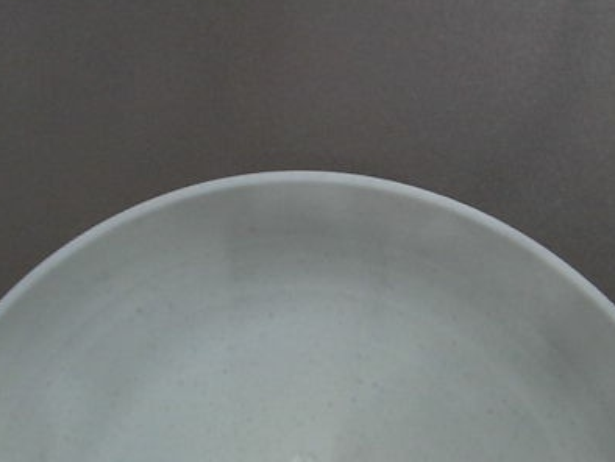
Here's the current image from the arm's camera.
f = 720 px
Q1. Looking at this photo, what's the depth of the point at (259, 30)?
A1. ~21.0 centimeters

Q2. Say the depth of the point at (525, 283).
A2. ~17.4 centimeters

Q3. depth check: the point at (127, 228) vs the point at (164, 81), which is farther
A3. the point at (164, 81)

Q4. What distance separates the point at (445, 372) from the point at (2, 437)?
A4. ~11.7 centimeters

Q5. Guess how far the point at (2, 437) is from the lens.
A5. ~18.7 centimeters

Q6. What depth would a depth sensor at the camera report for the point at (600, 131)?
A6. ~20.0 centimeters

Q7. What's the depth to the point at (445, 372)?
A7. ~19.1 centimeters

